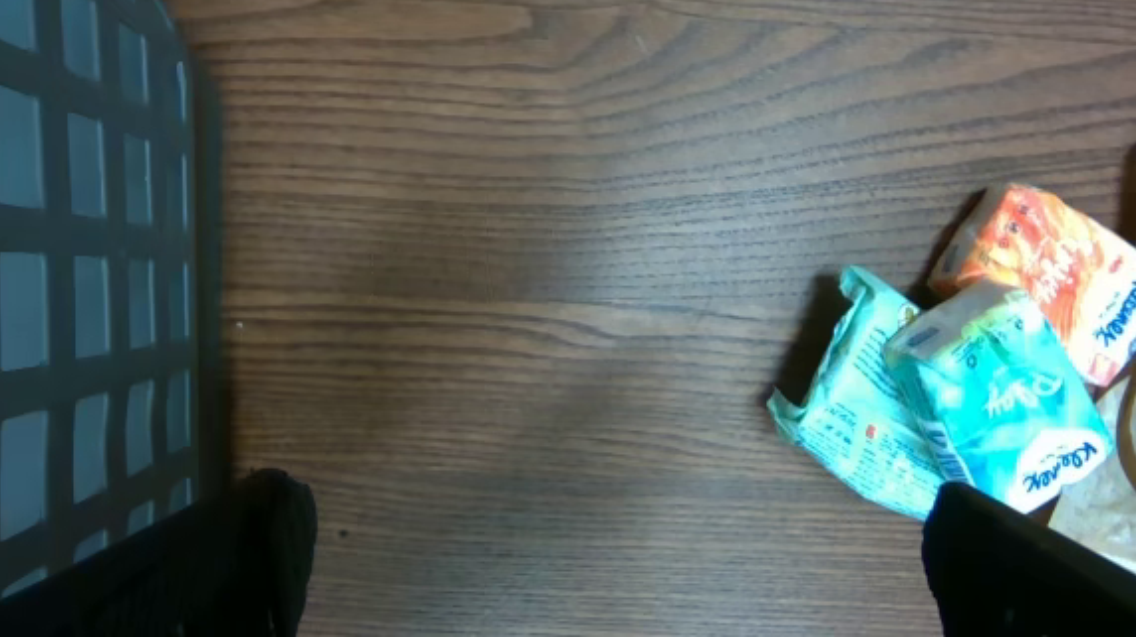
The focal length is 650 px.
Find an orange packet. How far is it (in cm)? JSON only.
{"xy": [1029, 243], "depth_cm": 25.1}
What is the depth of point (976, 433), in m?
0.224
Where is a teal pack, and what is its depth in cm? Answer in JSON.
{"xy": [976, 358], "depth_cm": 21.9}
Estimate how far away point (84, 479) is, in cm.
16.1
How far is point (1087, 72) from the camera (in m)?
0.278
